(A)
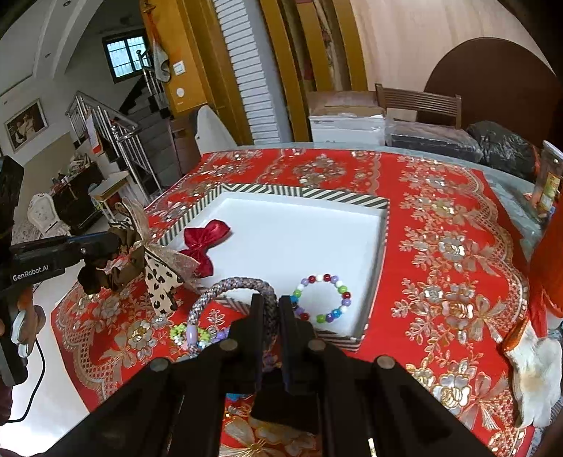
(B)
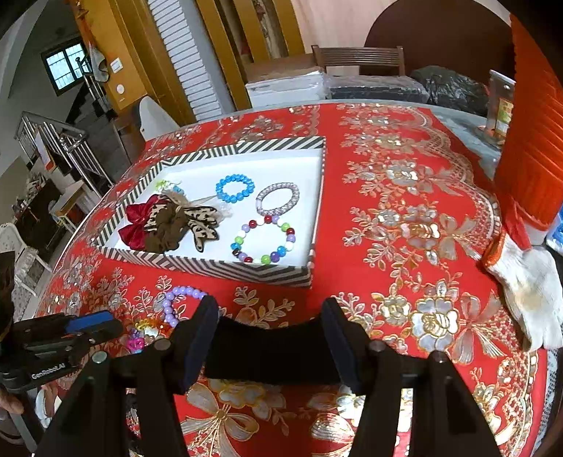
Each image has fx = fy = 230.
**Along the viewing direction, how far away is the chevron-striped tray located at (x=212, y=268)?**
20.2 centimeters

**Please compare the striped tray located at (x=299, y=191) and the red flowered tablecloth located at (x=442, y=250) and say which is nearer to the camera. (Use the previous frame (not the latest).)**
the red flowered tablecloth

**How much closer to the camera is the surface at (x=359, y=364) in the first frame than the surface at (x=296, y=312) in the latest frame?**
11.2 centimeters

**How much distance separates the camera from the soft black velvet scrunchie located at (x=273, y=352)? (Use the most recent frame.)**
14.2 centimeters

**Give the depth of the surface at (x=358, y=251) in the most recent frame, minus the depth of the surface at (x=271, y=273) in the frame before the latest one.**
-7.7 centimeters

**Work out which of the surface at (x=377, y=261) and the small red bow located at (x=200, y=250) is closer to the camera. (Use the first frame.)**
the surface at (x=377, y=261)

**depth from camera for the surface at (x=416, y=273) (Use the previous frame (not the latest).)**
24.6 centimeters

